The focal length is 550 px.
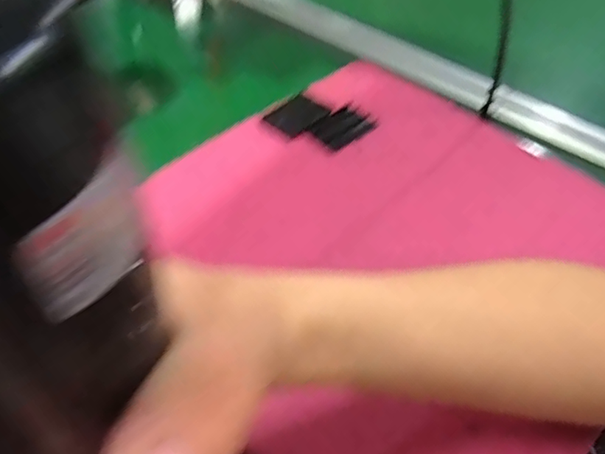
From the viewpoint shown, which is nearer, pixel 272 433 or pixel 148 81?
pixel 272 433

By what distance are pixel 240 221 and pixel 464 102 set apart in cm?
23.6

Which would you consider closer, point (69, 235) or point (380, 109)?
point (69, 235)

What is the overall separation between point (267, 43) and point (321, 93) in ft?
0.36

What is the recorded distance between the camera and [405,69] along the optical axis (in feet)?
1.73

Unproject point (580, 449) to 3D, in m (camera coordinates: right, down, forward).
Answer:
(0.137, 0.110, 0.271)

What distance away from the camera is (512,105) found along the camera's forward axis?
482 mm

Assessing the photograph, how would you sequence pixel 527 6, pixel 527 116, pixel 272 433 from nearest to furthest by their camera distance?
pixel 272 433, pixel 527 116, pixel 527 6

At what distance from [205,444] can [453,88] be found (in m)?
0.47

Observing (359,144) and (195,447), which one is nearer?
(195,447)

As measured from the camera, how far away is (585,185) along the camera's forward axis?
0.40 meters

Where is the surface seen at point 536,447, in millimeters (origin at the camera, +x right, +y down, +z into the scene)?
(117, 110, 275)

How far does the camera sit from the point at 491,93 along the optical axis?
48.0cm

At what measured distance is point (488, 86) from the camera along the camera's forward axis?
480 mm

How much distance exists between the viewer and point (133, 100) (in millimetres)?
481

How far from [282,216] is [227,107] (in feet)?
0.47

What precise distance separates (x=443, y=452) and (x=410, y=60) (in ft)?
1.22

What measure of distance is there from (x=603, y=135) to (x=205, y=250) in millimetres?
336

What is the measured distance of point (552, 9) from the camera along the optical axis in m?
1.22

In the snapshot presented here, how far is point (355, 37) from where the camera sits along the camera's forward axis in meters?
0.56

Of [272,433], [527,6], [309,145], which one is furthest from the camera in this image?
[527,6]

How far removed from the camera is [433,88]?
1.677 feet

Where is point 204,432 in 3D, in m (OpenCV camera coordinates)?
(-0.016, 0.033, 0.088)
